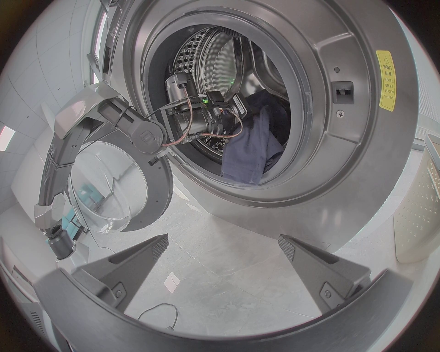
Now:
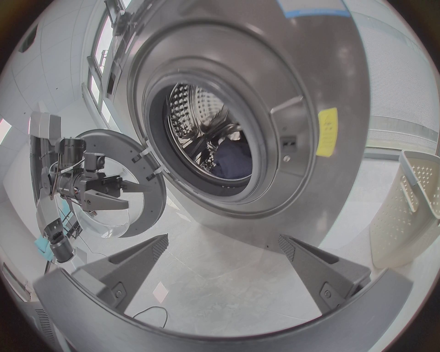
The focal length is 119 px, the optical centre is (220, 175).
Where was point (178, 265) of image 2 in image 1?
[188, 259]
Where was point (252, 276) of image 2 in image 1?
[271, 272]
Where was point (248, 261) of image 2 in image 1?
[265, 255]
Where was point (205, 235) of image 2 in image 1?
[217, 227]
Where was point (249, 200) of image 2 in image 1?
[278, 182]
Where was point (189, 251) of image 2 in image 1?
[199, 244]
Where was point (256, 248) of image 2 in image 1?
[274, 240]
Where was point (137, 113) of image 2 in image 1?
[136, 86]
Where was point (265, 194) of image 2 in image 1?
[302, 172]
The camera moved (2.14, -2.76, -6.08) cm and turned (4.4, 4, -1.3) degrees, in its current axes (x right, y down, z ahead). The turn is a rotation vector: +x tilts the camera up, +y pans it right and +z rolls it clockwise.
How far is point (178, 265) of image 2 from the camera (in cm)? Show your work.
Same point in image 1: (188, 259)
Lens distortion: too large to triangulate
Depth by eye ≈ 49.7 cm
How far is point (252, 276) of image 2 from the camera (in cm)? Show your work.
Same point in image 1: (271, 272)
Lens distortion: too large to triangulate
Depth by eye ≈ 36.5 cm
